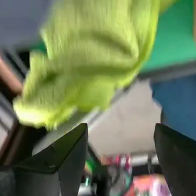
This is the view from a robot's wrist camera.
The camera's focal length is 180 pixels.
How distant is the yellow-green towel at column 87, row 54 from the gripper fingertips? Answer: Around 52 mm.
